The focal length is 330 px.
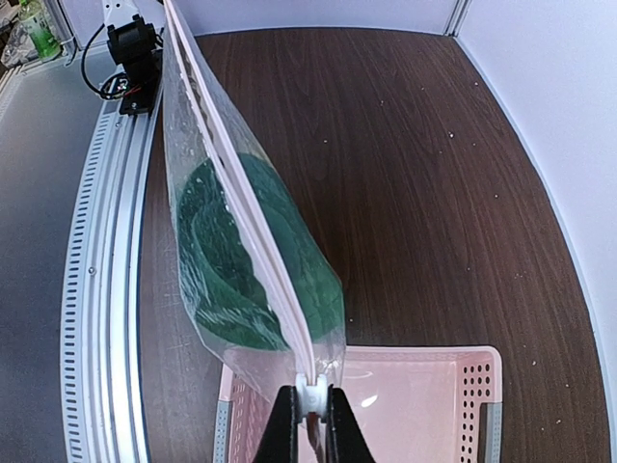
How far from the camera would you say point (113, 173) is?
0.46 meters

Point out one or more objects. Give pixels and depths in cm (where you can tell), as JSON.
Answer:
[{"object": "zipper", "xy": [240, 213]}, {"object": "small white slider", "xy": [310, 391], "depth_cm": 8.0}]

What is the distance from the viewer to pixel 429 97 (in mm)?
586

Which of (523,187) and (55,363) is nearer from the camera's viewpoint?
(55,363)

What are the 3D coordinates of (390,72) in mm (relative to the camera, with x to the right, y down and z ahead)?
(160, -322, 608)

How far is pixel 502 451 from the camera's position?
326 millimetres

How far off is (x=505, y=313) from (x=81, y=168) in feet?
2.36

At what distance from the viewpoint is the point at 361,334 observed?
389mm

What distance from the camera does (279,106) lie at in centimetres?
53.8

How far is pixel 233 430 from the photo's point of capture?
0.885 ft

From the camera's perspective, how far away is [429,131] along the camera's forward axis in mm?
544

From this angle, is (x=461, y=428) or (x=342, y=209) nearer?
(x=461, y=428)

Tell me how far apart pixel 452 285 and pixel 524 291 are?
13.5 cm

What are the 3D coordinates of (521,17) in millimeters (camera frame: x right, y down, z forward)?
(444, -452, 499)

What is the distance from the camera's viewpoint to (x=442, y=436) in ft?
1.10

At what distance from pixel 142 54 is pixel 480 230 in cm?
64.8

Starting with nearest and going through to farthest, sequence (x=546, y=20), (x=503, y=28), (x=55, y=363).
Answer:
(x=55, y=363) → (x=546, y=20) → (x=503, y=28)

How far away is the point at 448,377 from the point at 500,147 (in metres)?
0.44
